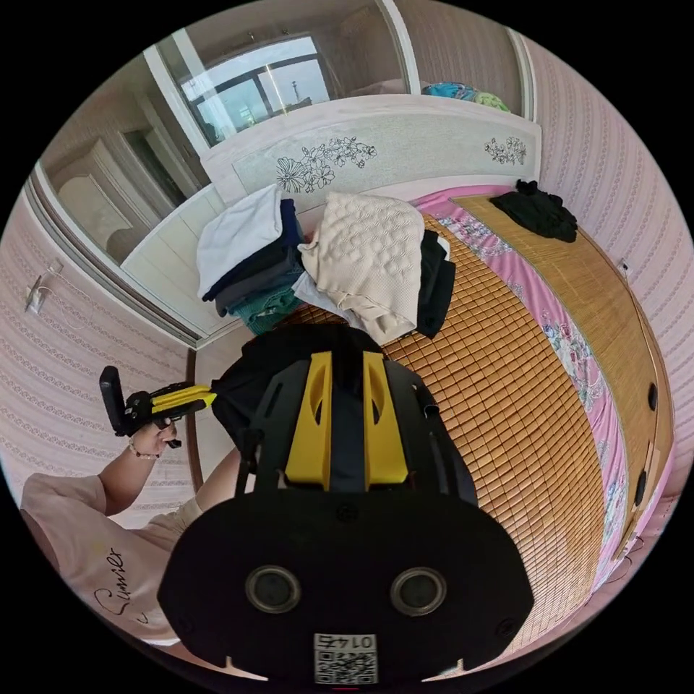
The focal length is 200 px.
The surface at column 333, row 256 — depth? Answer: 0.431 meters
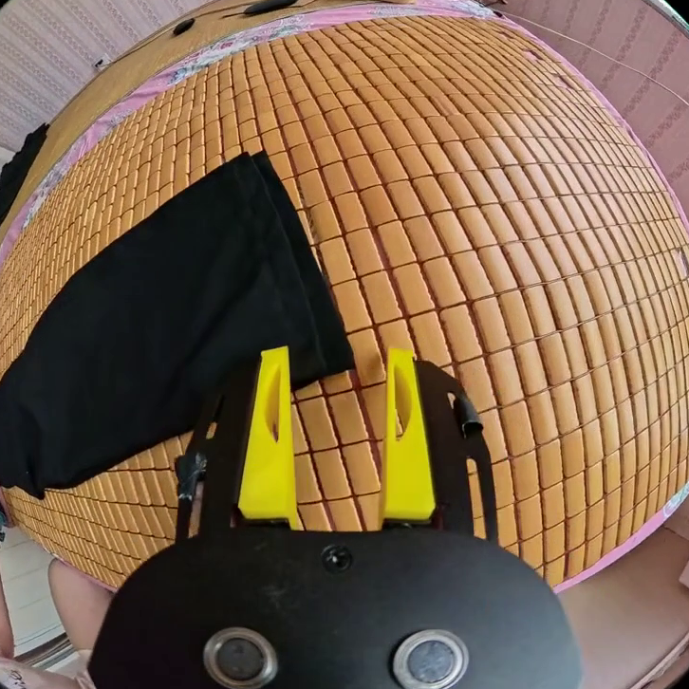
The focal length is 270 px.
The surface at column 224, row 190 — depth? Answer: 0.250 meters
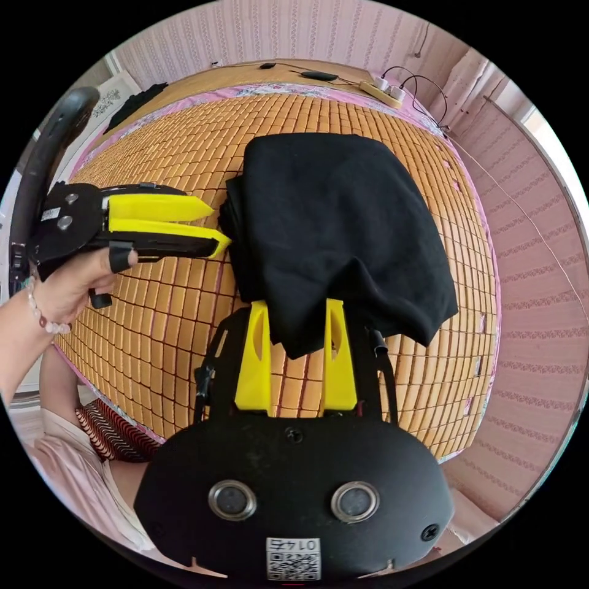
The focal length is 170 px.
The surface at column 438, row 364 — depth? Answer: 0.225 meters
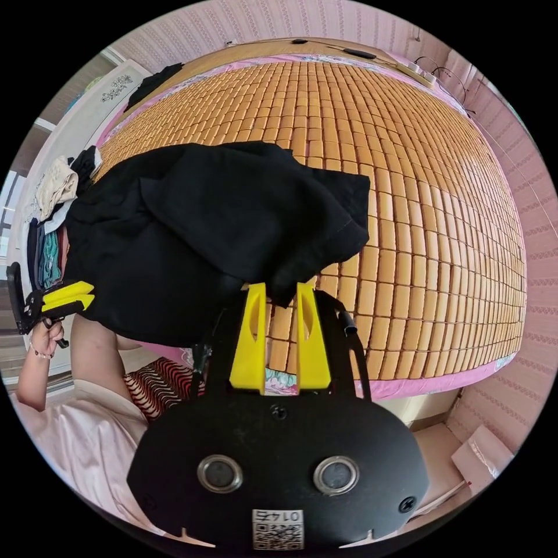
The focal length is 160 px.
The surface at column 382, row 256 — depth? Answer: 0.185 meters
